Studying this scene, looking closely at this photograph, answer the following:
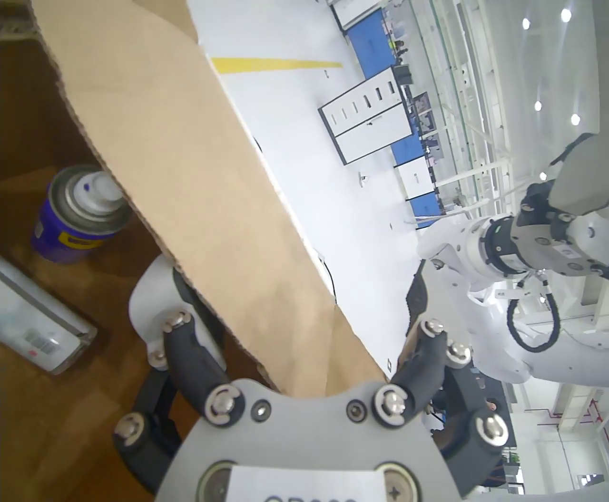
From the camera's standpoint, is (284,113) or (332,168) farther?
(332,168)

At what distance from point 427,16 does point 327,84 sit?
21.946 ft

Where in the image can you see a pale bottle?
(37, 314)

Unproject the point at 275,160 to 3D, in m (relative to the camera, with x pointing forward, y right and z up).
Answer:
(1.687, -0.262, 0.678)

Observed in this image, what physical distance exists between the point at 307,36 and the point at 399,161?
4893mm

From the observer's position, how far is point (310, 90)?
264.0 cm

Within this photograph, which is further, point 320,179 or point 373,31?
point 373,31

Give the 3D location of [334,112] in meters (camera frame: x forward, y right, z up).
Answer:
(2.684, 0.283, 1.668)

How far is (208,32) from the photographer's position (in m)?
1.367

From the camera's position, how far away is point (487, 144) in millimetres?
6985

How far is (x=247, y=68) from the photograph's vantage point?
65.16 inches

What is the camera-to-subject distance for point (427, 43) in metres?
6.785

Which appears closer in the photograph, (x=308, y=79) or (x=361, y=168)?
(x=308, y=79)

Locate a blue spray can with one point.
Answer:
(76, 214)

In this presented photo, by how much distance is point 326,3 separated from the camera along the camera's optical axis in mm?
4697

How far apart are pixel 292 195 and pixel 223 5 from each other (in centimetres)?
154.0

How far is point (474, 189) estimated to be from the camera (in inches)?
305.18

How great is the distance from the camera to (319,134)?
2.553 meters

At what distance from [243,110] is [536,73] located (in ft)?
28.594
